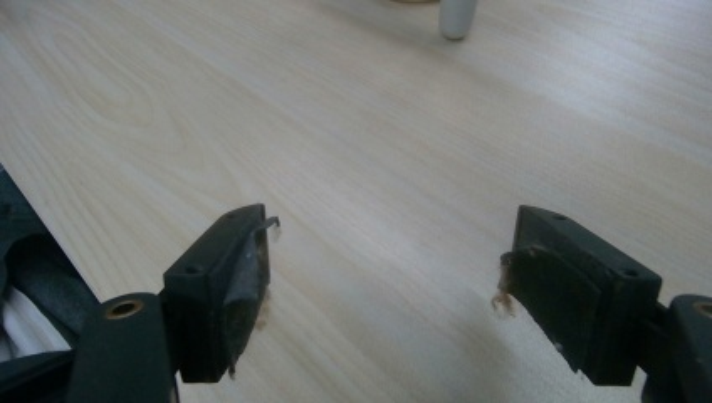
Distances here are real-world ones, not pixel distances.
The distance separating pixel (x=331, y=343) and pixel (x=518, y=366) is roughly six centimetres.
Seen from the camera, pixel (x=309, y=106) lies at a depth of eighteen centimetres.
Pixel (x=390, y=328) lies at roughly twelve centimetres from the camera.
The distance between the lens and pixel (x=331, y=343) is twelve centimetres.
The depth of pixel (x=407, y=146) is sixteen centimetres.
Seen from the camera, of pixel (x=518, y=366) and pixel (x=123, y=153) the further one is pixel (x=123, y=153).
